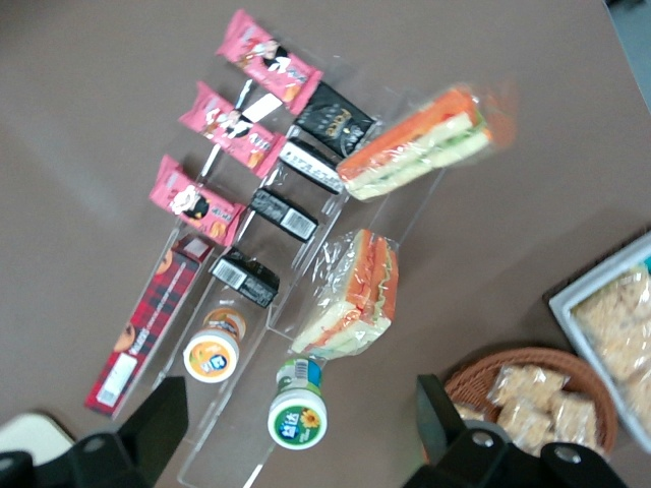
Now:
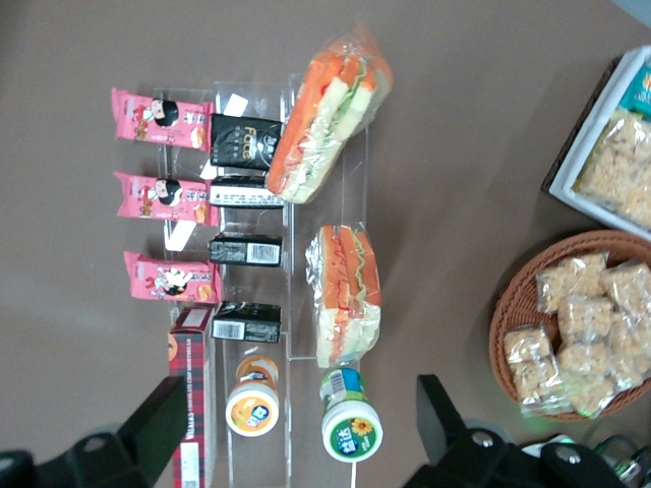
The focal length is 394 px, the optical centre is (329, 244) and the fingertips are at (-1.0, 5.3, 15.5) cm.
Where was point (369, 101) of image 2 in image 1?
[482, 147]
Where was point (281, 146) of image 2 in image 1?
[375, 143]
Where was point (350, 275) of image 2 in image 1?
[373, 282]
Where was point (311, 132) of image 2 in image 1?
[410, 145]
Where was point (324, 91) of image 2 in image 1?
[446, 118]
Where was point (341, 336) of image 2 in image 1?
[337, 330]
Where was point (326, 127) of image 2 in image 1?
[427, 148]
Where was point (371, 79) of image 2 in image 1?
[491, 131]
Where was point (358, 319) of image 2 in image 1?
[366, 324]
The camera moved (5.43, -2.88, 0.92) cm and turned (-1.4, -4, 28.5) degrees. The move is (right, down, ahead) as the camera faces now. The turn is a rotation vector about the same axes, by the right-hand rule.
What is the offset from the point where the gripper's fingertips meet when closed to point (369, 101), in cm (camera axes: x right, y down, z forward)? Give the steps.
Same point in image 1: (482, 147)
Lens distortion: small
Without the rotation = (482, 147) rotated by (1.4, 4, -28.5) degrees = (445, 64)
Shift in x = 445 - 369 = 76 px
Pixels from centre = 445 - 329 = 116 px
Depth = (focal length * move right - pixels from centre * move ahead) / shift = (394 * 5.43 - 116 * 0.92) / 76 = (2139.42 - 106.72) / 76 = 2032.7 / 76 = 26.7 cm
Right of the camera = (x - centre x) * depth / focal length = (369 - 329) * 26.7 / 394 = 2.7 cm
Down from the camera = (y - centre y) * depth / focal length = (101 - 244) * 26.7 / 394 = -9.7 cm
Offset = (right, down, depth) - fingertips = (2.7, -9.7, 26.7) - (-1.0, 5.3, 15.5) = (3.7, -15.0, 11.2) cm
Is that point where the fingertips would close? no
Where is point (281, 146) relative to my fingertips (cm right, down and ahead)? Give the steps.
Same point in image 1: (375, 143)
Lens distortion: small
Without the rotation = (375, 143) rotated by (1.4, 4, -28.5) degrees = (345, 116)
Shift in x = 345 - 281 = 64 px
Pixels from centre = 345 - 329 = 16 px
Depth = (focal length * move right - pixels from centre * move ahead) / shift = (394 * 5.43 - 16 * 0.92) / 64 = (2139.42 - 14.72) / 64 = 2124.7 / 64 = 33.2 cm
Right of the camera = (x - centre x) * depth / focal length = (281 - 329) * 33.2 / 394 = -4.0 cm
Down from the camera = (y - centre y) * depth / focal length = (146 - 244) * 33.2 / 394 = -8.3 cm
Offset = (right, down, depth) - fingertips = (-4.0, -8.3, 33.2) - (-1.0, 5.3, 15.5) = (-3.0, -13.6, 17.7) cm
Is that point where the fingertips would close? no
